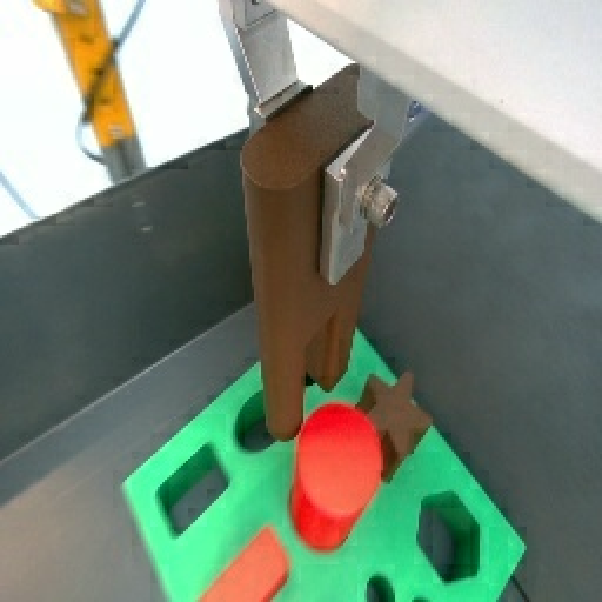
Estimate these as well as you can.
Prompt: Estimate the camera's range to the point at (473, 574).
Options: 5.6 inches | 11.0 inches
Response: 11.0 inches

Prompt: Estimate the camera's range to the point at (151, 497).
Options: 5.6 inches | 8.0 inches | 11.4 inches
Response: 11.4 inches

Prompt: Estimate the camera's range to the point at (215, 572).
Options: 36.8 inches | 68.4 inches | 19.7 inches | 10.6 inches
Response: 10.6 inches

Prompt: Estimate the camera's range to the point at (504, 323).
Options: 6.4 inches | 13.0 inches
Response: 13.0 inches

Prompt: Estimate the camera's range to the point at (269, 574).
Options: 1.5 inches | 8.9 inches | 2.8 inches | 4.9 inches
Response: 8.9 inches

Prompt: Estimate the camera's range to the point at (69, 384).
Options: 13.8 inches | 6.9 inches
Response: 13.8 inches

